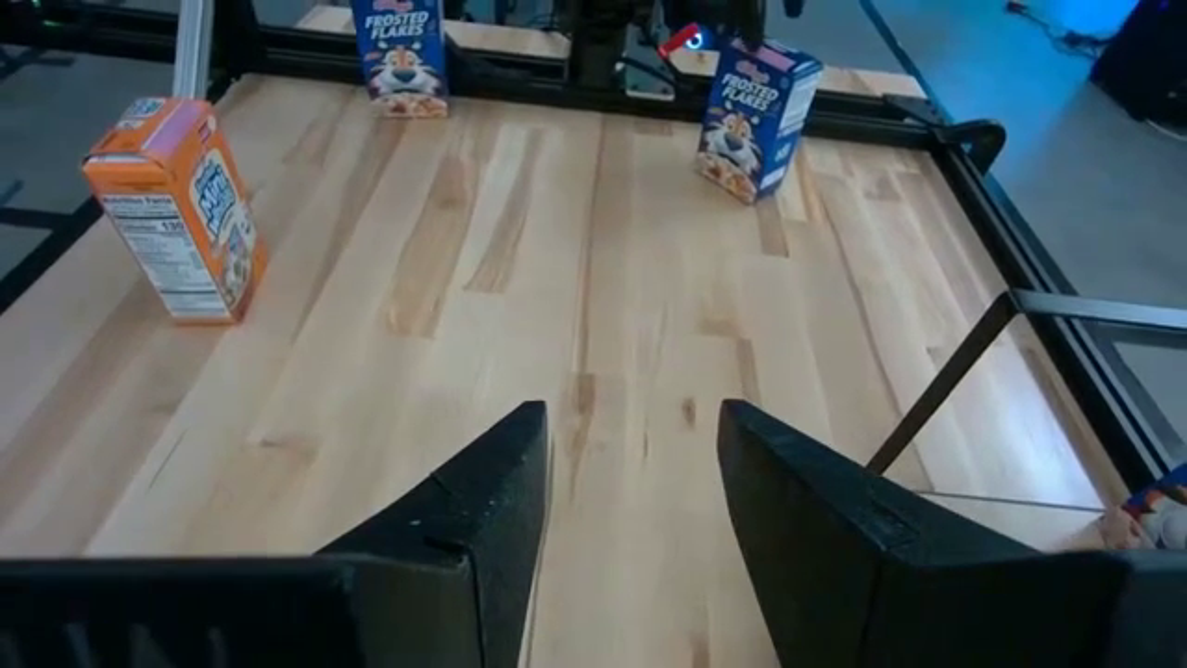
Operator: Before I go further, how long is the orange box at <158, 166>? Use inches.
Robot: 5.3 inches
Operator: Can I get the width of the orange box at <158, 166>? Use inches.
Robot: 3.0 inches
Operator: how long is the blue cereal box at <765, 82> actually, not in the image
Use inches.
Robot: 5.0 inches
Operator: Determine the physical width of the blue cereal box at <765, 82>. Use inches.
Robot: 3.1 inches
